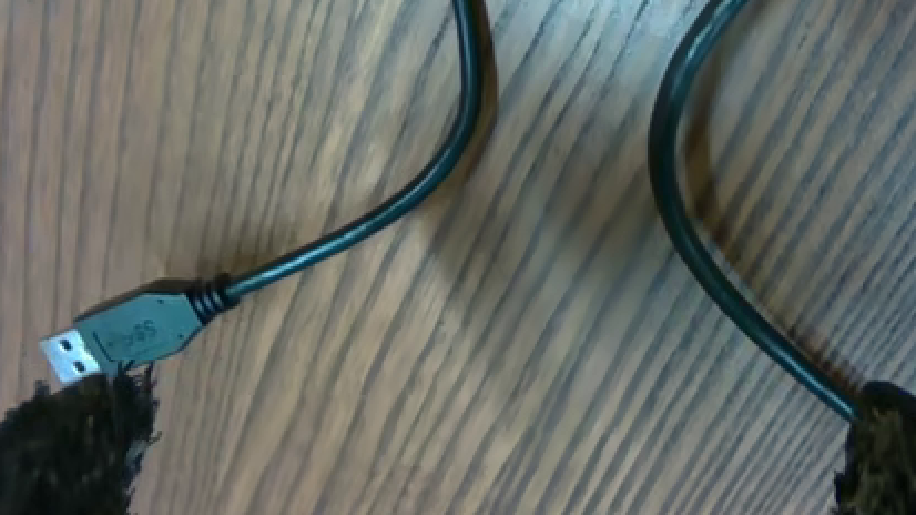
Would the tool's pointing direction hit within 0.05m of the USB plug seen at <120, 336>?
No

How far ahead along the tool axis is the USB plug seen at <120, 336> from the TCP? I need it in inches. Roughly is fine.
Approx. 2in

